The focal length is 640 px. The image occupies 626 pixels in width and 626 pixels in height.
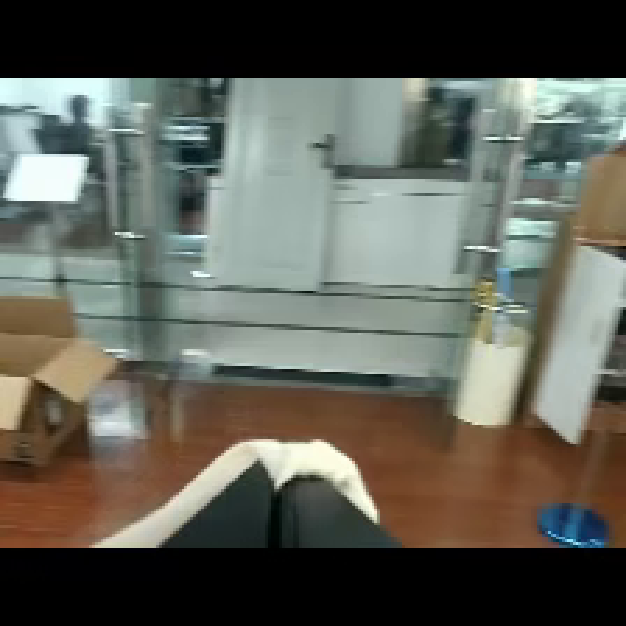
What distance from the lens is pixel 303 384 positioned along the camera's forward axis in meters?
1.554
